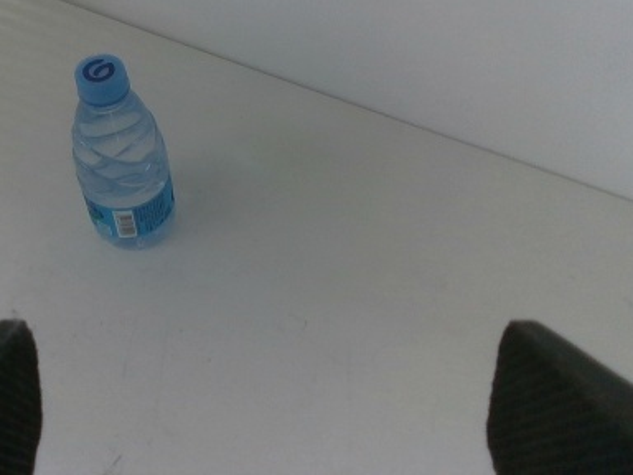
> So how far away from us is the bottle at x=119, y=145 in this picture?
I'd say 47.6cm.
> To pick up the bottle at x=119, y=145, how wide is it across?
Roughly 5.9cm.
